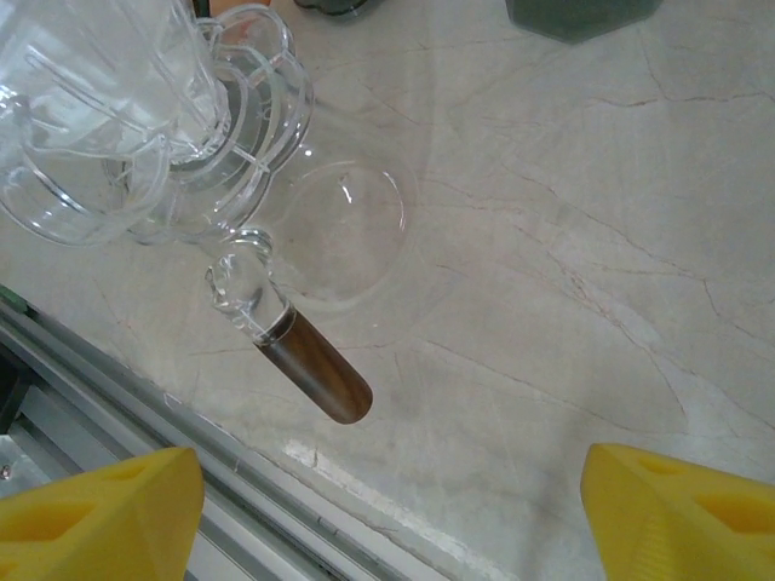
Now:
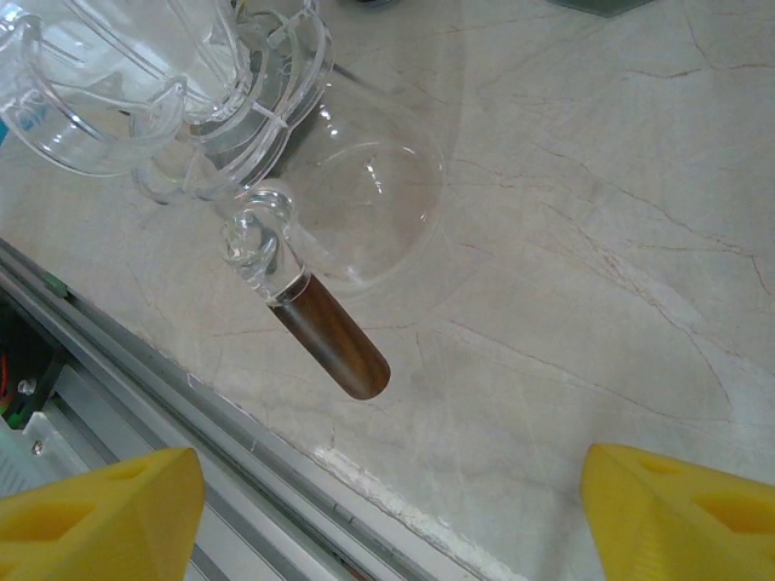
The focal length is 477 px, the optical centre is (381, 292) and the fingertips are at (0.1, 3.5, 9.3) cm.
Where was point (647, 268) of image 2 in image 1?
[610, 290]
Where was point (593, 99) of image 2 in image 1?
[559, 125]
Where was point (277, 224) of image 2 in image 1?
[261, 261]
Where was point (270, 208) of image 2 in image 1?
[253, 247]
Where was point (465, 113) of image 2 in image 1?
[436, 133]
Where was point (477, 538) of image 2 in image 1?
[459, 548]
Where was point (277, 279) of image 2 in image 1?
[262, 317]
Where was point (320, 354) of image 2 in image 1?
[306, 385]
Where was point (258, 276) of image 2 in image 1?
[244, 318]
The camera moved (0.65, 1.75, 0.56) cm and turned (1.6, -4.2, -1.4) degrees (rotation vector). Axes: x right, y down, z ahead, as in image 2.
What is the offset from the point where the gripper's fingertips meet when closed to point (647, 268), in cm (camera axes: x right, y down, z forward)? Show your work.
Match in image 1: (610, 290)
Lens distortion: small
Without the rotation = (610, 290) rotated by (-1.6, 4.2, 1.4) degrees = (655, 310)
Shift in y = 310 - 268 = 42 px
Pixels from centre = 310 - 292 = 18 px
Depth = (focal length · move down - pixels from centre · move ahead) / shift = (477 · 1.75 - 18 · 0.56) / 42 = (834.75 - 10.08) / 42 = 824.67 / 42 = 19.6 cm
Right of the camera = (x - centre x) · depth / focal length = (647 - 381) · 19.6 / 477 = 10.9 cm
Down from the camera = (y - centre y) · depth / focal length = (268 - 292) · 19.6 / 477 = -1.0 cm
Offset = (right, down, depth) - fingertips = (10.9, -1.0, 19.6) - (0.1, 3.5, 9.3) = (10.8, -4.5, 10.3) cm
Between the fingers? no
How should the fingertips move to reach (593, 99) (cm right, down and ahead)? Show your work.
Match in image 1: (559, 125)
Lens distortion: small
Without the rotation = (559, 125) rotated by (-1.6, 4.2, 1.4) degrees = (602, 140)
Shift in y = 140 - 99 = 41 px
Pixels from centre = 140 - 292 = -152 px
Depth = (focal length · move down - pixels from centre · move ahead) / shift = (477 · 1.75 - (-152) · 0.56) / 41 = (834.75 - (-85.12)) / 41 = 919.87 / 41 = 22.4 cm
Right of the camera = (x - centre x) · depth / focal length = (593 - 381) · 22.4 / 477 = 10.0 cm
Down from the camera = (y - centre y) · depth / focal length = (99 - 292) · 22.4 / 477 = -9.1 cm
Offset = (right, down, depth) - fingertips = (10.0, -9.1, 22.4) - (0.1, 3.5, 9.3) = (9.9, -12.6, 13.1) cm
Between the fingers? no
